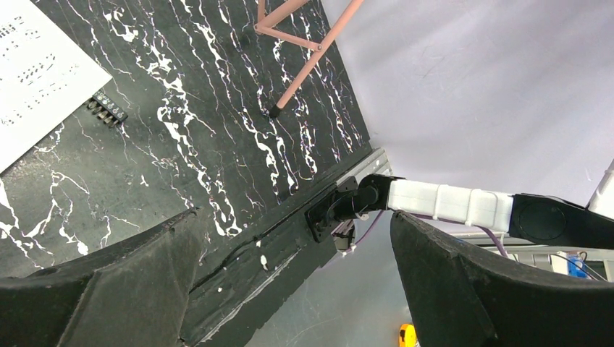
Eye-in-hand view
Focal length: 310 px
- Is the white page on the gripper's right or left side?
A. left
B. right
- A
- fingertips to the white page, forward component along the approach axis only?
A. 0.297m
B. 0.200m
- B
